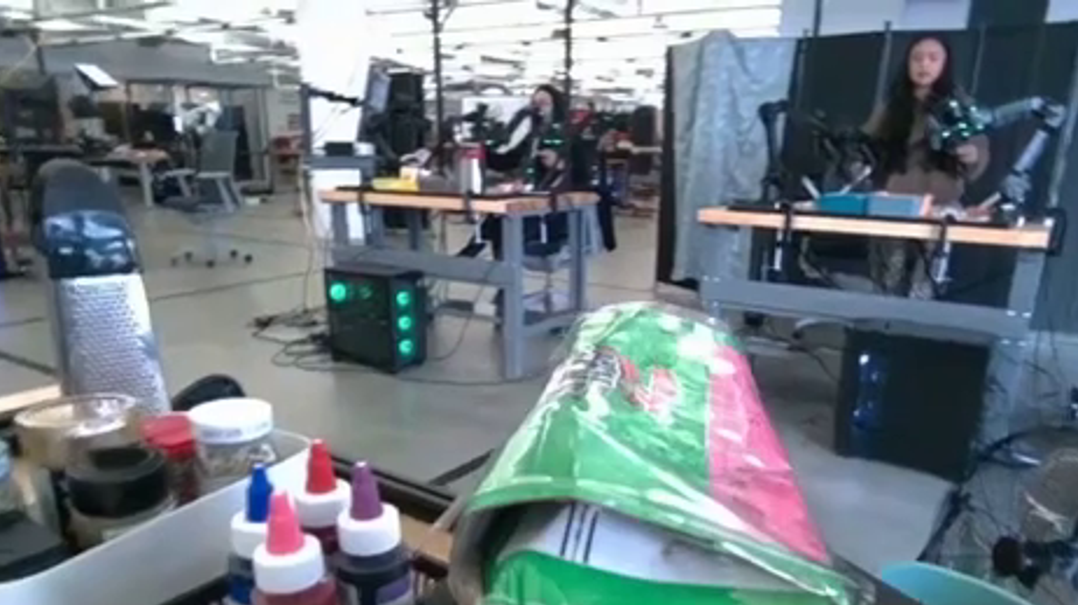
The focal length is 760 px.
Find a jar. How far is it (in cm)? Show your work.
Position in the image: (234, 421)
Edges: (228, 400), (241, 476)
Apparent size = √((241 − 228)² + (476 − 400)²) = 77 px
True size ≈ 4.6 cm
Distance = focal length × true size / apparent size = 760 × 4.6 / 77 = 45.4 cm
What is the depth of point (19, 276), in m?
5.269
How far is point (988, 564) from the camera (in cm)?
155.3
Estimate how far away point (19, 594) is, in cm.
32.5
